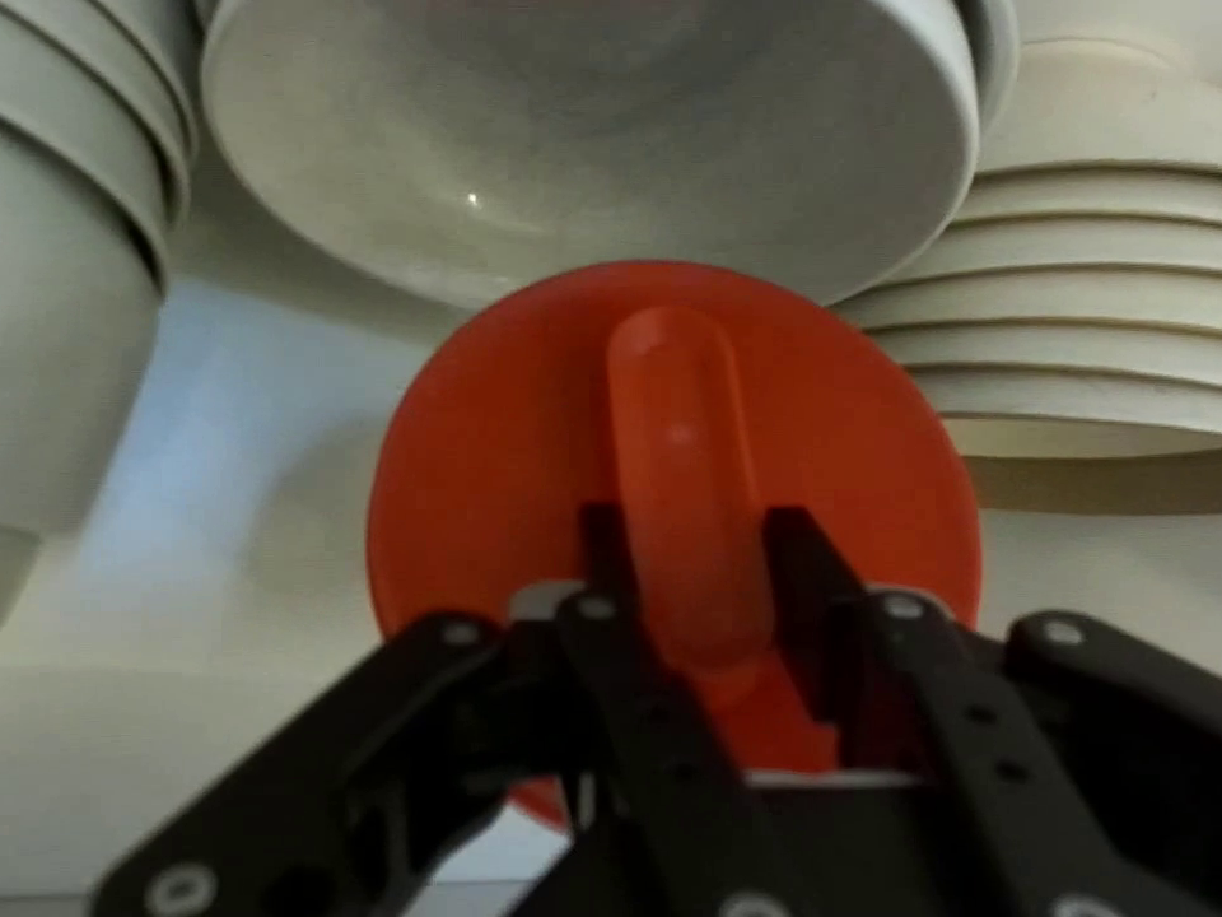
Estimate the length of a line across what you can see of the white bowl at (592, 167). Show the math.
True size ≈ 17.4 cm
Edges: (220, 156), (975, 156)
Apparent size = 975 − 220 = 755 px
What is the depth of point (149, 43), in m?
0.200
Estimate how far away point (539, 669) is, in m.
0.121
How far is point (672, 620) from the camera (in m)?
0.155
